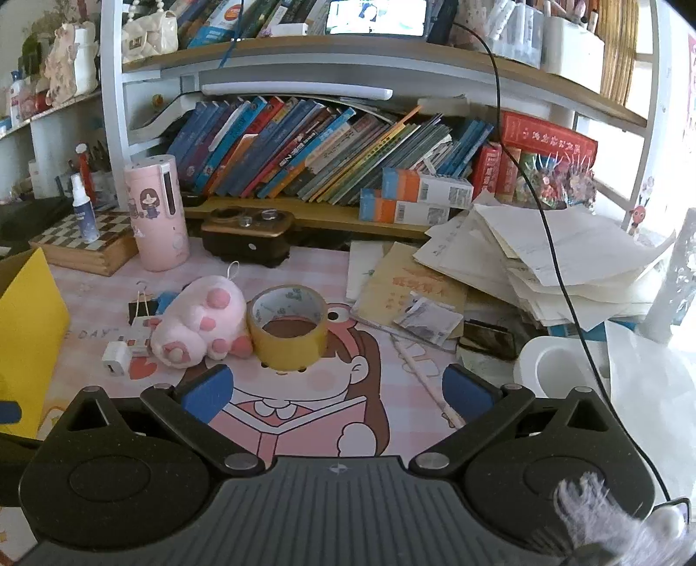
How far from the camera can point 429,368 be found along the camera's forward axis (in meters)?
0.320

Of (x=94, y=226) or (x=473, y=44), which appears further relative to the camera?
(x=94, y=226)

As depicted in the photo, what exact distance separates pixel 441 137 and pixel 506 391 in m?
0.494

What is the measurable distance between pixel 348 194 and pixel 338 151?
79 mm

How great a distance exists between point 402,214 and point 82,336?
50.1 cm

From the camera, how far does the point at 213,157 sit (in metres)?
0.539

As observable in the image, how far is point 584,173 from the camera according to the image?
1.433ft

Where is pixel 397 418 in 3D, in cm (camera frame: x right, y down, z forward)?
(5.5, 11.7, 27.1)

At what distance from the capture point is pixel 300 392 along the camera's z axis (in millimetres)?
292

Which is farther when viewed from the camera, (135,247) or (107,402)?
(135,247)

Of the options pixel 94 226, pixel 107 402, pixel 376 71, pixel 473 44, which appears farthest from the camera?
pixel 376 71

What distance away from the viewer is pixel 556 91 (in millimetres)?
371

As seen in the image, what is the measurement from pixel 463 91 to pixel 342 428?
62.7 centimetres

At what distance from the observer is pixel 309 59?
45.6 centimetres

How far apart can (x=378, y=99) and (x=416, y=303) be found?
32.0 centimetres

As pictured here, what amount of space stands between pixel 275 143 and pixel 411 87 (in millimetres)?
302

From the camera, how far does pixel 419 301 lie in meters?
0.397

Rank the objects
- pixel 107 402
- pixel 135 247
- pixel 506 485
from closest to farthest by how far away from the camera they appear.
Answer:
pixel 506 485 < pixel 107 402 < pixel 135 247

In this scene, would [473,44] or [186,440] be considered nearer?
[186,440]

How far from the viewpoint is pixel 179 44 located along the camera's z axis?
39.9 cm

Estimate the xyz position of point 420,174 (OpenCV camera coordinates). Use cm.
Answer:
(13.3, -17.9, 47.9)

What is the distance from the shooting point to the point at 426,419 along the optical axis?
10.63 inches

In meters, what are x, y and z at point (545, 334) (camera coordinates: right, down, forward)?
(0.252, 0.056, 0.329)
